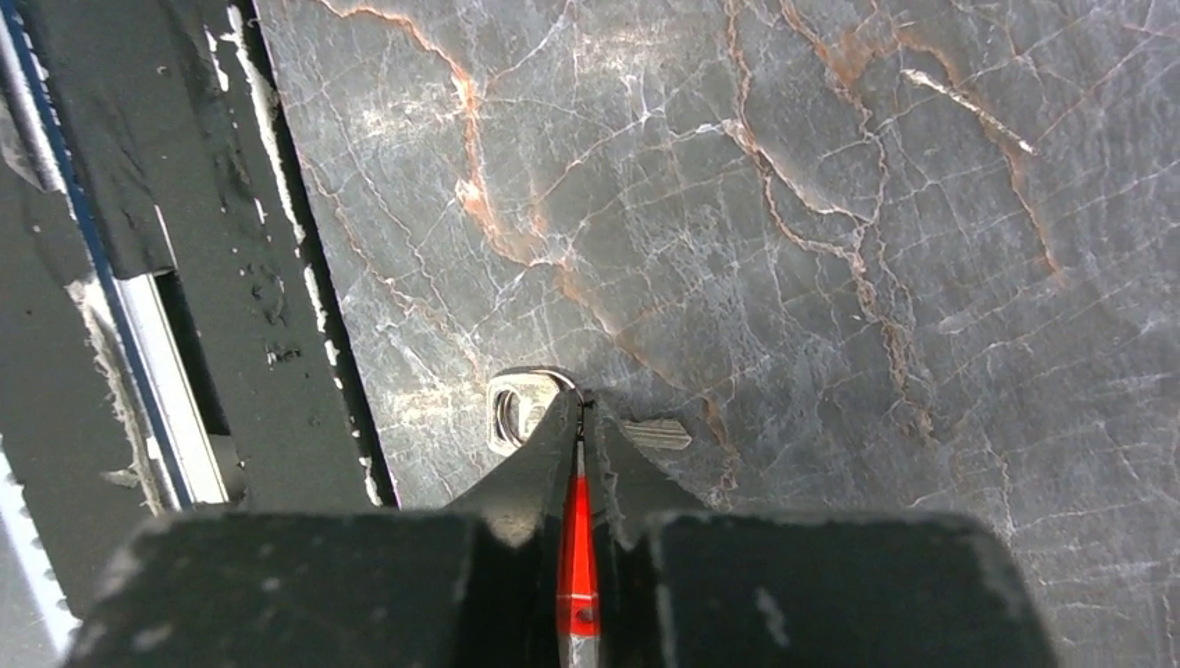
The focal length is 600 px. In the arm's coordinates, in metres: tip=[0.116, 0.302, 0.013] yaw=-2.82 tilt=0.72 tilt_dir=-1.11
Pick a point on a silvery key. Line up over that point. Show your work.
Silvery key: pixel (516, 412)
Spot straight below the gripper: (584, 395)
Offset right in the picture: about -0.019 m
Offset up in the picture: about -0.005 m
Picture right, in the arm's axes = (cos(yaw), sin(yaw)) = (cos(-2.82), sin(-2.82)) = (-0.949, -0.316)
Picture up, in the arm's axes = (-sin(yaw), cos(yaw)) = (0.316, -0.949)
Move = offset right * picture right + offset up * picture up = -0.019 * (-0.949, -0.316) + (-0.005) * (0.316, -0.949) = (0.016, 0.011) m
Goal = tip + move = (0.116, 0.302) + (0.016, 0.011) = (0.132, 0.313) m
Distance to move = sqrt(0.016^2 + 0.011^2) = 0.019 m
Already lined up (within 0.02 m)? 0.019 < 0.02, so yes
